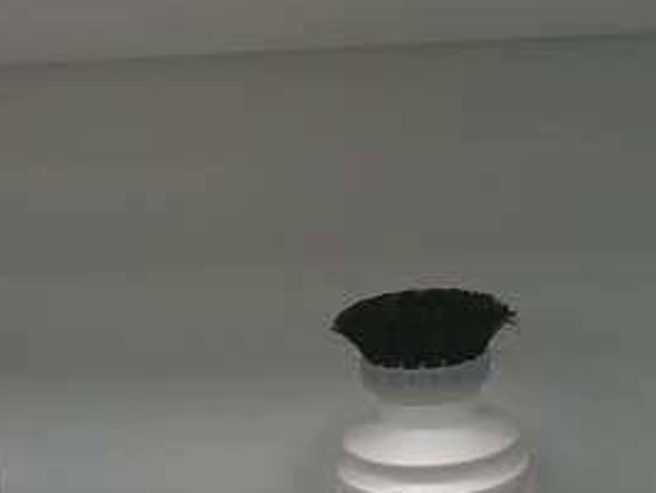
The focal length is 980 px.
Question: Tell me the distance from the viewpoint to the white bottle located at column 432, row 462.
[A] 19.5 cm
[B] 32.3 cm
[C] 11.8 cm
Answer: A

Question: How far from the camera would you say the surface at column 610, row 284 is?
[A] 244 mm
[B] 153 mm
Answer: A

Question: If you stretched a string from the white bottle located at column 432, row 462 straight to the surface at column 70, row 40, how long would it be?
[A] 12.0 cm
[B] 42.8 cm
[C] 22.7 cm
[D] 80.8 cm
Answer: A

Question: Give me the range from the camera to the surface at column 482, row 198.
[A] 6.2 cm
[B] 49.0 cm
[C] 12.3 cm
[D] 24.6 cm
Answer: D

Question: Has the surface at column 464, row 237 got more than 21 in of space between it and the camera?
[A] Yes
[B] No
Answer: B

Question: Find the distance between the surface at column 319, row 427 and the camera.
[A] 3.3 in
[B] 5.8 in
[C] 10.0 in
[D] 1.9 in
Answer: C

